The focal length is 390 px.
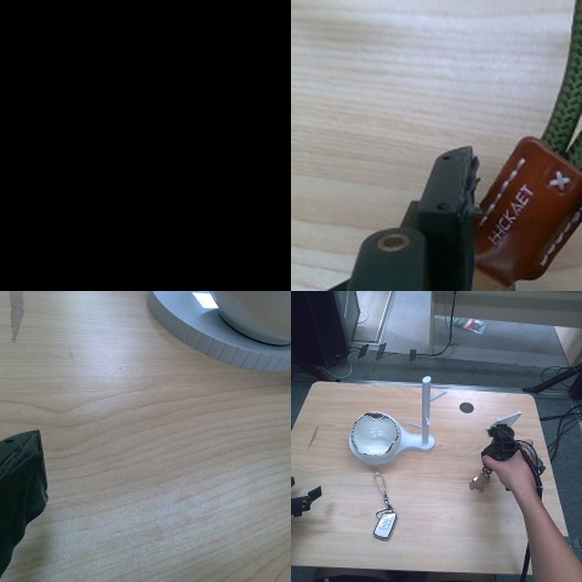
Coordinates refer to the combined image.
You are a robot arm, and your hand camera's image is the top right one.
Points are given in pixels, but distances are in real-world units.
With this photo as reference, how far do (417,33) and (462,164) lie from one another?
0.290ft

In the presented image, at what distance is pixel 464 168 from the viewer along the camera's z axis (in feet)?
0.299

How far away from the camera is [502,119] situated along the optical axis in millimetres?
158

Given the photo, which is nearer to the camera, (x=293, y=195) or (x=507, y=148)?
(x=507, y=148)

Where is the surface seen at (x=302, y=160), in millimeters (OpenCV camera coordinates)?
(-56, 7, 177)

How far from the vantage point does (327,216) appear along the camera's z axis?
6.91 inches

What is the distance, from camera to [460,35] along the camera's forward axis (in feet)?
0.527

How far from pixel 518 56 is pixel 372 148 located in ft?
0.234

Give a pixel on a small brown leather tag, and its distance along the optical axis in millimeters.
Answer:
(529,216), 88 millimeters

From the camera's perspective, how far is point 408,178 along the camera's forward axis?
0.548 feet

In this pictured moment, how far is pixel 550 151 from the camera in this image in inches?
3.37

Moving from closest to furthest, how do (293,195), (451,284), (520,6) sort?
1. (451,284)
2. (520,6)
3. (293,195)

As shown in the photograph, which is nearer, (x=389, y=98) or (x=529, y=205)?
(x=529, y=205)

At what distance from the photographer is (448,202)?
0.078 metres

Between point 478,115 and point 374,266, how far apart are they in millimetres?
102

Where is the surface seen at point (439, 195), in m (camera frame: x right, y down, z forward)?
(0.001, 0.010, 0.081)

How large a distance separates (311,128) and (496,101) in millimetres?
79

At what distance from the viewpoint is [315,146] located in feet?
0.576
